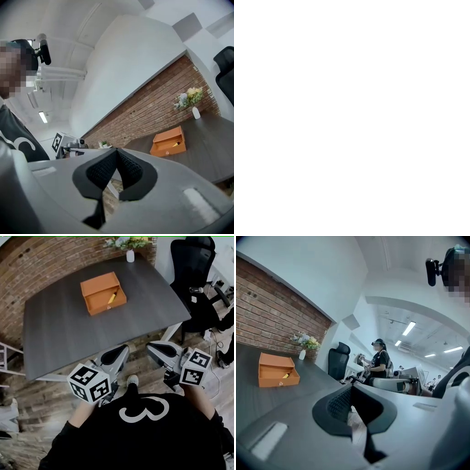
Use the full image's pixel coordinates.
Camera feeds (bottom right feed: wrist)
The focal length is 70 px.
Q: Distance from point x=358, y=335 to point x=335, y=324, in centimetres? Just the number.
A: 89.5
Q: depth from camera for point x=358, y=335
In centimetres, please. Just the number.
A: 184.5
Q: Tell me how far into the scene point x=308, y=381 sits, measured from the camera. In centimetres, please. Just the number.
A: 44.4
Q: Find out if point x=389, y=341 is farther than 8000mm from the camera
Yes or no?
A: no
